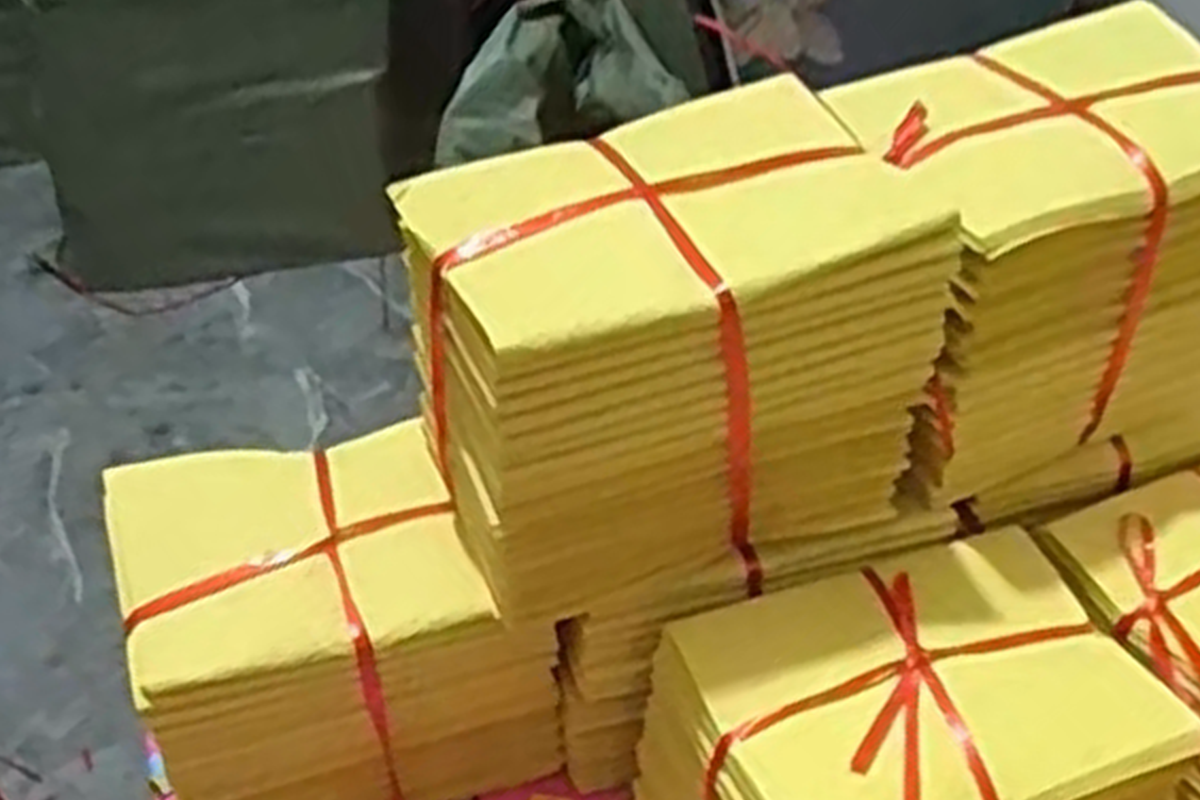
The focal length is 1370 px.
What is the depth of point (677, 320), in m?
0.463
